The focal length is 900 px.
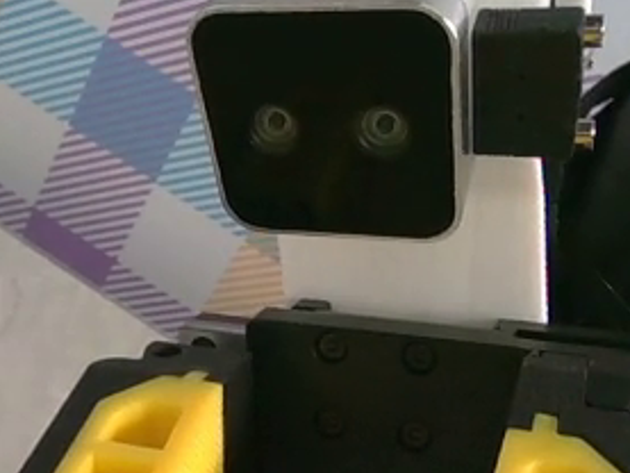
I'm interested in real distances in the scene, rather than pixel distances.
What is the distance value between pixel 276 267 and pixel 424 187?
59.8 centimetres

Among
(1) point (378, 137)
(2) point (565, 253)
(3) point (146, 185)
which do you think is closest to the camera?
(1) point (378, 137)

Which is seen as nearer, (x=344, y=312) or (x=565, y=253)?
(x=344, y=312)

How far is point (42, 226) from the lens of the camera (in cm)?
79.4

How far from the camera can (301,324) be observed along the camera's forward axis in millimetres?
162

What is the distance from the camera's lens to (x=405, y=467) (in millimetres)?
163

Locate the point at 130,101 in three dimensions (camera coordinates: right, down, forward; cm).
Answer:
(-14.9, -10.8, 72.5)

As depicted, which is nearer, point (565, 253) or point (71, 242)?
point (565, 253)

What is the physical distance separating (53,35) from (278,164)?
61.8cm

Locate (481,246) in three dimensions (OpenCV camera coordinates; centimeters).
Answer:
(3.0, 0.2, 16.5)

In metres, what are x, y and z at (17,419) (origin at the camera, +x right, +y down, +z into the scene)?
(-0.198, 0.122, 0.577)

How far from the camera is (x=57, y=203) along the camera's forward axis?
780 mm

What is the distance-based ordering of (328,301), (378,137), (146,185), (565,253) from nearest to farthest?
1. (378,137)
2. (328,301)
3. (565,253)
4. (146,185)

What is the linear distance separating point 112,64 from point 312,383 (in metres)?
0.599

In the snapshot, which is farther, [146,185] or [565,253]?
[146,185]

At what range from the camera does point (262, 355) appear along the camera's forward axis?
0.165 metres

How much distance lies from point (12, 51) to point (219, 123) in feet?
2.102

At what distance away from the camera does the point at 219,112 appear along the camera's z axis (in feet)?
0.502

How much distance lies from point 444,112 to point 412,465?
64mm

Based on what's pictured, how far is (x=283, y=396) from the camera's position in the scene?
16.6cm

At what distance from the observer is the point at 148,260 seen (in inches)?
30.64

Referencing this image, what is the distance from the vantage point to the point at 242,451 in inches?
6.35

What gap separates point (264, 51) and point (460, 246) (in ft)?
0.170
